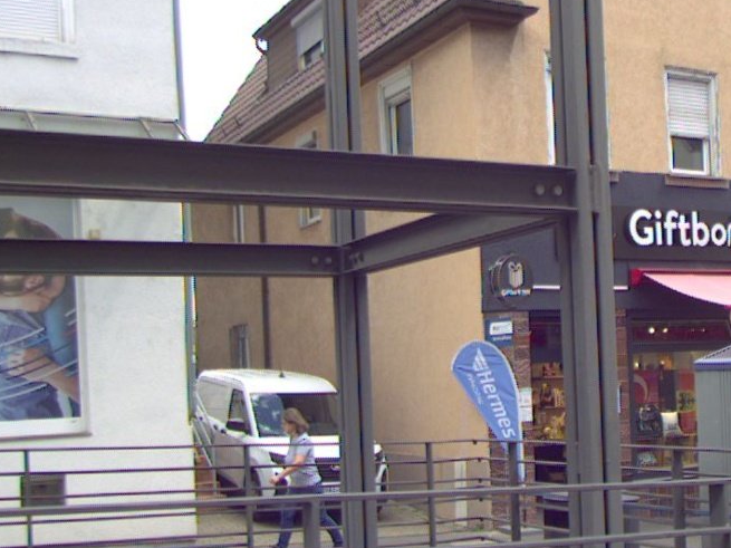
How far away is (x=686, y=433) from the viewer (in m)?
4.19

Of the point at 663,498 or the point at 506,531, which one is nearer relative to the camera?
the point at 663,498

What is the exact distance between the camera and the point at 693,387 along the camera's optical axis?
4421 mm

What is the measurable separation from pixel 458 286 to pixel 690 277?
314 cm

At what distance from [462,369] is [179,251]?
964 centimetres

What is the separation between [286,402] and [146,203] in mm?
2532

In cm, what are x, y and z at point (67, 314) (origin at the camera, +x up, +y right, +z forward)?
(-42, -306, 1172)

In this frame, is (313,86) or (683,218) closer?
(313,86)

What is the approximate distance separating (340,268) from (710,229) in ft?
38.8

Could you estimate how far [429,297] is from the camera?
584 inches

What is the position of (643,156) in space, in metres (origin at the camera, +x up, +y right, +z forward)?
(1.55, 3.85, 15.10)

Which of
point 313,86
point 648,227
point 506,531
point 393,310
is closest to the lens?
point 313,86

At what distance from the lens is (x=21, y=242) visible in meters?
4.12

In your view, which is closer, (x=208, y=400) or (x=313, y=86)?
(x=313, y=86)

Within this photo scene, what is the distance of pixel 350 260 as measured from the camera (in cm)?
455

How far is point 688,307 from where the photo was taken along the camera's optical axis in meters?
15.6

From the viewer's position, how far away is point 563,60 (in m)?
3.10

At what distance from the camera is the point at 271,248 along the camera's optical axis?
4516 millimetres

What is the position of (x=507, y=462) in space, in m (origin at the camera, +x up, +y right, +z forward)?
(-0.91, 0.71, 5.43)

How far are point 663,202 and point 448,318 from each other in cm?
348

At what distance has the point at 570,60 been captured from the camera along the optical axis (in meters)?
3.09

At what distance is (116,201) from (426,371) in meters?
4.95

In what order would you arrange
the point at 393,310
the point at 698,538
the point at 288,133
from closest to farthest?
the point at 288,133, the point at 698,538, the point at 393,310
